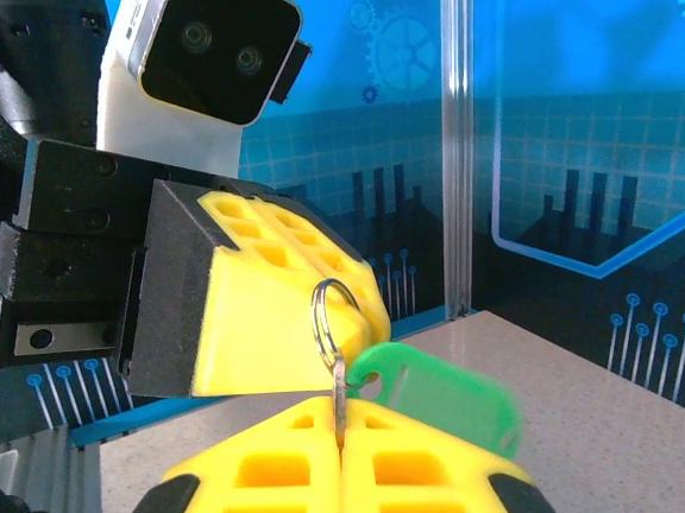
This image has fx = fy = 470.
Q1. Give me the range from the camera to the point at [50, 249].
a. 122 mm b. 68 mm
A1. a. 122 mm

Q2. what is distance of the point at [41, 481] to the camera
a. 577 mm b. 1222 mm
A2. a. 577 mm

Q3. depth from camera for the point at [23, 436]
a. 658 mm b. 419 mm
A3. a. 658 mm

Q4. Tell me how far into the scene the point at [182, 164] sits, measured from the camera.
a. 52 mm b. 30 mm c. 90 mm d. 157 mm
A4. d. 157 mm

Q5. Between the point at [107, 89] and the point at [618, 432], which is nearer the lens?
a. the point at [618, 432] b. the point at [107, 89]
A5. b. the point at [107, 89]

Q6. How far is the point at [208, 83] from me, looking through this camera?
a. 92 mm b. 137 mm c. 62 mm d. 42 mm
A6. b. 137 mm

